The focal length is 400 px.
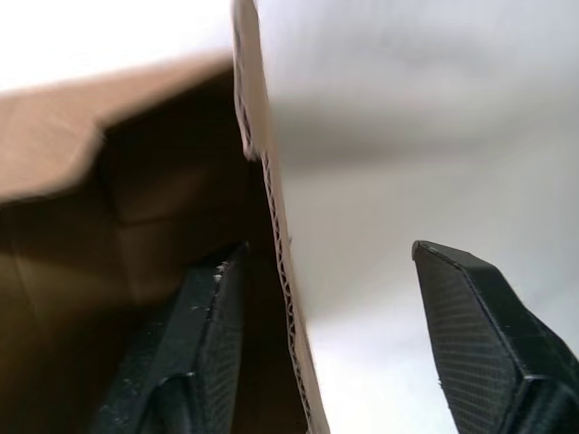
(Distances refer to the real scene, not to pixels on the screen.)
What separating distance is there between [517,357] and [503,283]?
0.015 metres

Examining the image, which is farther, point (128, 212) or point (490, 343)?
point (128, 212)

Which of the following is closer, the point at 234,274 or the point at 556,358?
the point at 556,358

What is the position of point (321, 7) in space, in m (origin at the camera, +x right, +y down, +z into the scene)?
(0.012, -0.080, 0.153)

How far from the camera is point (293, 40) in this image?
0.498 feet

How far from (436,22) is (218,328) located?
0.155 meters

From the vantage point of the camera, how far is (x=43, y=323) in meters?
0.107

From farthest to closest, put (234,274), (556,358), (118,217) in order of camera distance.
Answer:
(118,217), (234,274), (556,358)

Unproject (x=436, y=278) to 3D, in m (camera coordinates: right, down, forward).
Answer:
(0.032, 0.013, 0.085)

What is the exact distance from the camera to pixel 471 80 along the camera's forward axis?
0.168 metres

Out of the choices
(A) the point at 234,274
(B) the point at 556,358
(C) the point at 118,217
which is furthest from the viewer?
(C) the point at 118,217

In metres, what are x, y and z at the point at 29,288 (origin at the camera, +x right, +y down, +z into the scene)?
(-0.068, 0.019, 0.105)

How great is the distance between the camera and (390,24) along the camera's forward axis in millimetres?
159

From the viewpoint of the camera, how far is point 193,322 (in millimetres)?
64

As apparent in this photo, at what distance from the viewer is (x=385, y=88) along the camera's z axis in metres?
0.162

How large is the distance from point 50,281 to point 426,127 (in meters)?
0.148

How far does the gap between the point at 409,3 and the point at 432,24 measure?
0.042 feet

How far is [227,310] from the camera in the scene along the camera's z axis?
2.88 inches

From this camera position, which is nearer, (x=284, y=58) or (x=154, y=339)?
(x=154, y=339)

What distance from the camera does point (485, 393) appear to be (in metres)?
0.065

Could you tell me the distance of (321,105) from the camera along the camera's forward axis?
158 millimetres
